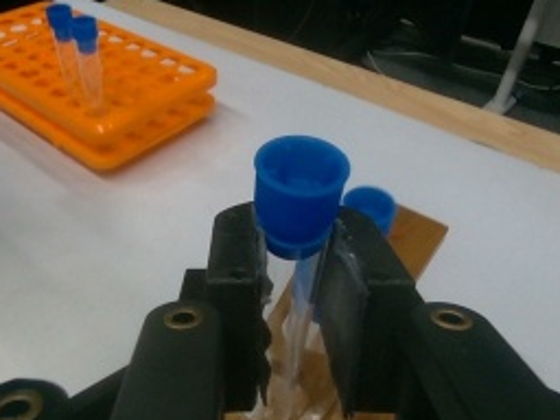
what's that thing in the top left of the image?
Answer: It's an orange plastic rack with holes for holding tubes.
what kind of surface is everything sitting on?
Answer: It's a white tabletop with a light wood strip along the far edge.
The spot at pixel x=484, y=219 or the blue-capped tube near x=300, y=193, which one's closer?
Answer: the blue-capped tube near x=300, y=193
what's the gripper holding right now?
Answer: a clear tube with a blue cap
